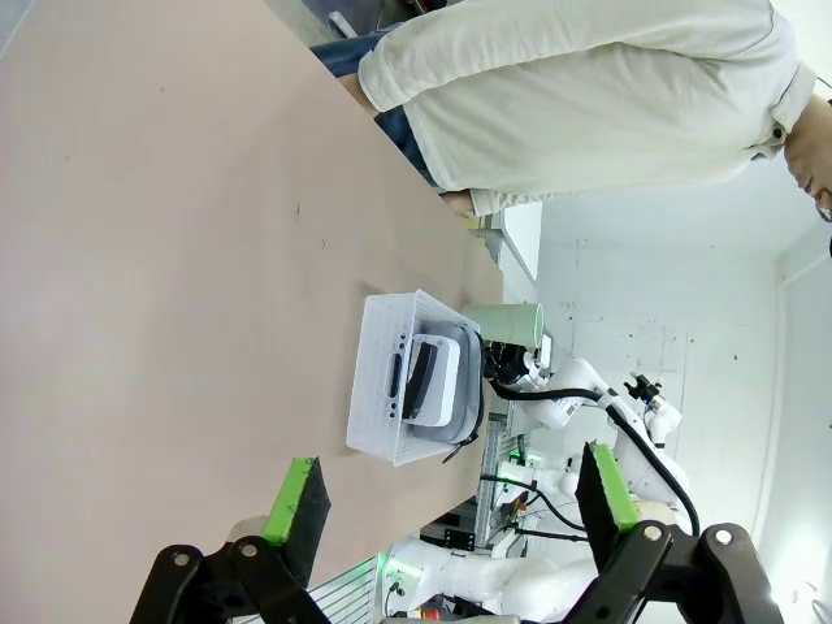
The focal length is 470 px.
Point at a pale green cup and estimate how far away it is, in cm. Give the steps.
Pixel: (515, 324)
Endpoints: (502, 304), (502, 341)
Span in the image = 341 − 304 = 37 px
Actual span ≈ 7.4 cm
Depth = focal length × actual span ÷ span in the image = 470 × 7.4 ÷ 37 = 94.0 cm
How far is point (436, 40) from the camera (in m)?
0.502
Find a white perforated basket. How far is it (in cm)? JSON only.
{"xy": [394, 317], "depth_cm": 57.6}
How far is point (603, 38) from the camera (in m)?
0.471
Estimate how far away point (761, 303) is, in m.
3.043
